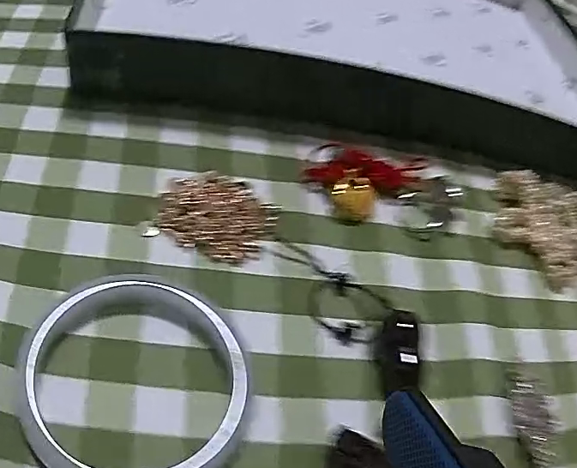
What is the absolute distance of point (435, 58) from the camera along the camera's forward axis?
29.8 cm

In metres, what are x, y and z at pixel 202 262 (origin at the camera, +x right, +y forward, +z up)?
(-0.029, 0.174, -0.010)

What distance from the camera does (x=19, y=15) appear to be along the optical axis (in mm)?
234

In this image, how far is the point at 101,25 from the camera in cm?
23.8

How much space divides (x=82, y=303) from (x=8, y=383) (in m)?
0.03

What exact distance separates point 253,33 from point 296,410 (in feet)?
0.63

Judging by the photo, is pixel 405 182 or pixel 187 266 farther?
pixel 405 182

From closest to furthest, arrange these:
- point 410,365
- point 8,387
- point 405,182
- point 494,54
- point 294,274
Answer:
point 8,387, point 410,365, point 294,274, point 405,182, point 494,54

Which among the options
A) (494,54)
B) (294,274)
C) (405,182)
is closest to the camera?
(294,274)

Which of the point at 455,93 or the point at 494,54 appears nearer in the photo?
the point at 455,93

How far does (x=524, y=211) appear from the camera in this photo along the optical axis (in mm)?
227

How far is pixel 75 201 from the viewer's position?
0.17 metres

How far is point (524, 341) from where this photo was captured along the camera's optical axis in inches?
7.60

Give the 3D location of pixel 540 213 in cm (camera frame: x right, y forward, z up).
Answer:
(12.0, 22.8, 1.0)

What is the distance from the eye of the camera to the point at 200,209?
0.609ft

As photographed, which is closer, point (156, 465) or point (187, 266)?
point (156, 465)

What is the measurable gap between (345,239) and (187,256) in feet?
0.20

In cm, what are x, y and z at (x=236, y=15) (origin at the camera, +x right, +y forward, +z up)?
(-2.4, 26.9, 11.9)

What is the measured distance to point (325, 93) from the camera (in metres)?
0.21

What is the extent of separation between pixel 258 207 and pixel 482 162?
0.13 m

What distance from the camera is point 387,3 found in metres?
0.33

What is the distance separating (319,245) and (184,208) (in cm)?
5.0

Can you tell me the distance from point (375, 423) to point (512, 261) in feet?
0.34
